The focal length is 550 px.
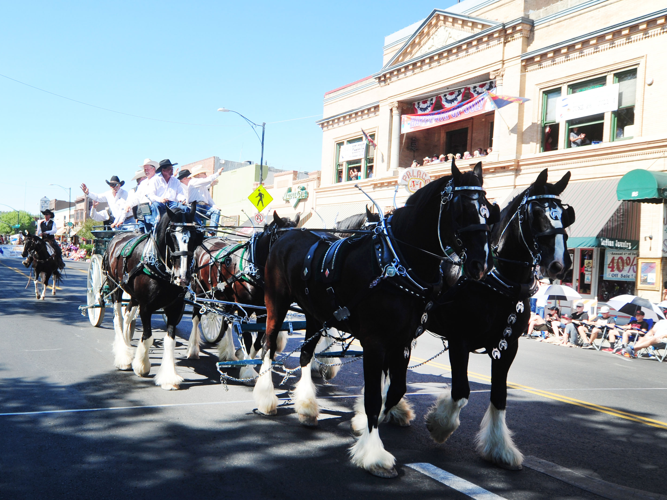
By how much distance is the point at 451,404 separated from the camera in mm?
5128

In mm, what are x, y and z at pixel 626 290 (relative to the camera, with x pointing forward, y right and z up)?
(18279, 9644, -1320)

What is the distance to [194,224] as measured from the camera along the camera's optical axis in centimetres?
739

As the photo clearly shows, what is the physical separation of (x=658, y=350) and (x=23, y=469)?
1363 centimetres

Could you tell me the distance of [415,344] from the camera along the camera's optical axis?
19.4 feet

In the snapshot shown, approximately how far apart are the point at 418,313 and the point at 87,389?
4.35 metres

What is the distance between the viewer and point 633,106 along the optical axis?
18.5 meters

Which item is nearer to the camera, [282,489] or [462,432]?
[282,489]

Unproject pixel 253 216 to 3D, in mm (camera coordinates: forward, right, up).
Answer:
(32956, -4817, 1978)

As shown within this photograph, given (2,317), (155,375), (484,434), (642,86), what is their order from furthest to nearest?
(642,86), (2,317), (155,375), (484,434)

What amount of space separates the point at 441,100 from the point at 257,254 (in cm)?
1990

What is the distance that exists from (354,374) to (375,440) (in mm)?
4068

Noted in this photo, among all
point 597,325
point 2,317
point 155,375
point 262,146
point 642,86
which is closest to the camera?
point 155,375

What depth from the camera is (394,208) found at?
5604 millimetres

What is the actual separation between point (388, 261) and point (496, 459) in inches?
76.9

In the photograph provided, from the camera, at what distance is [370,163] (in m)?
29.5

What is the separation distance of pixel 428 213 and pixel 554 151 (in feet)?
57.8

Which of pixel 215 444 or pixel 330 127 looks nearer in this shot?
pixel 215 444

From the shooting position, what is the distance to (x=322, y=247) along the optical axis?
560 cm

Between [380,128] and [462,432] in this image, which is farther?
[380,128]

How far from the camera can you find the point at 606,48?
18.9 metres

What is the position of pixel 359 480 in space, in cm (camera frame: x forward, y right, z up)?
(432, 20, -181)

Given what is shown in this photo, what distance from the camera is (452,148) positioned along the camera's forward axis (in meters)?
26.1
